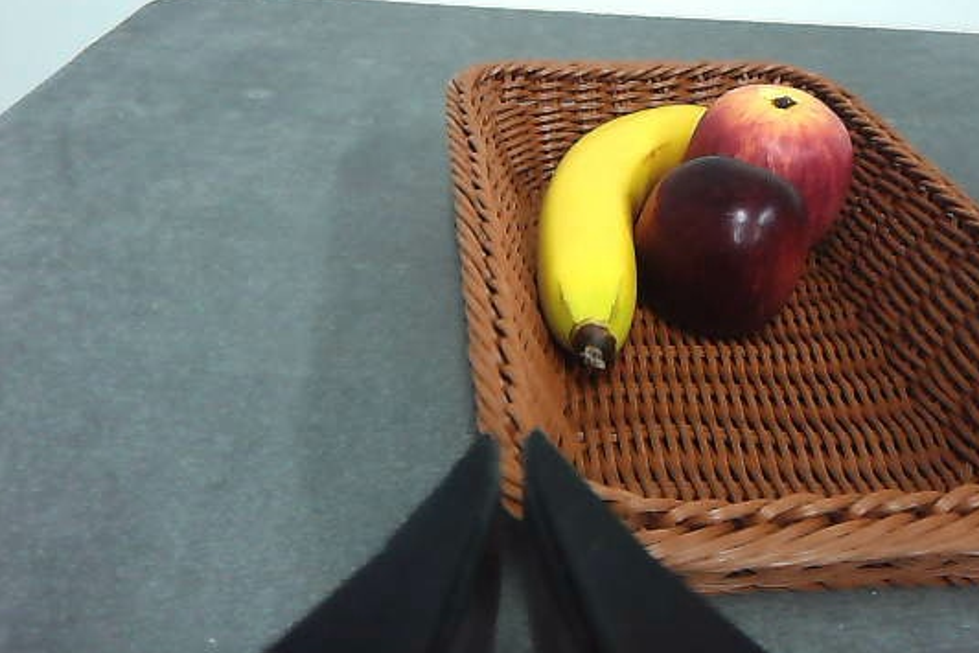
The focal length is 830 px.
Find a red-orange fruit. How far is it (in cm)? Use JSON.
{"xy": [775, 129], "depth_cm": 32.9}
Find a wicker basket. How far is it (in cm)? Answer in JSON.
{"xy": [830, 525], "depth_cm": 19.0}
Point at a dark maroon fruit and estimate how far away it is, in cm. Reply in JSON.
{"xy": [725, 241], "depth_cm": 29.2}
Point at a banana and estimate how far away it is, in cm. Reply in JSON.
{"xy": [593, 230], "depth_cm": 30.5}
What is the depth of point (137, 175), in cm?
41.7
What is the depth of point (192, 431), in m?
0.276
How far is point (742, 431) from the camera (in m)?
0.278
